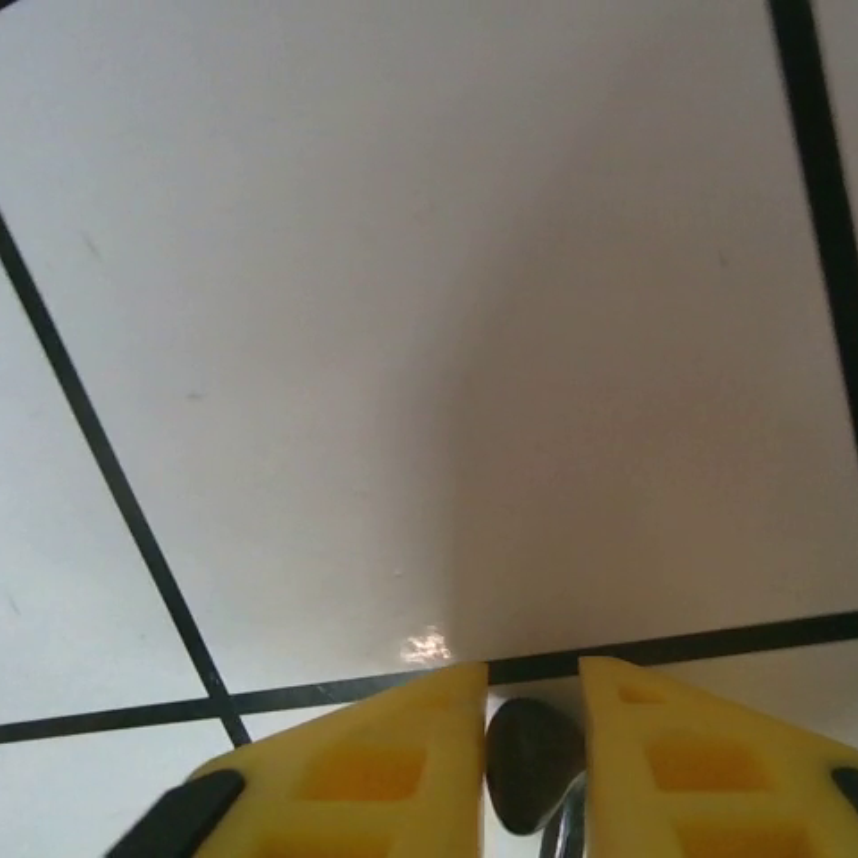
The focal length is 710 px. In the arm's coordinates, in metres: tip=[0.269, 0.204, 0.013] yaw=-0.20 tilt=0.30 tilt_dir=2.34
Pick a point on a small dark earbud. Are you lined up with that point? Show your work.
Small dark earbud: pixel (529, 771)
Spot straight below the gripper: (539, 685)
Error right in the image ≈ 0.000 m
Error up in the image ≈ -0.009 m
Image right, in the arm's axes = (cos(yaw), sin(yaw)) = (cos(-0.20), sin(-0.20)) = (0.980, -0.199)
Image up, in the arm's axes = (-sin(yaw), cos(yaw)) = (0.199, 0.980)
Move = error right · image right + error up · image up = 0.000 · (0.980, -0.199) + (-0.009) · (0.199, 0.980) = (-0.002, -0.009) m
New position = tip + move = (0.269, 0.204) + (-0.002, -0.009) = (0.267, 0.195) m
Length of the move = √((-0.002)² + (-0.009)²) = 0.009 m
Lined up (within 0.02 m)? 0.009 < 0.02, so yes
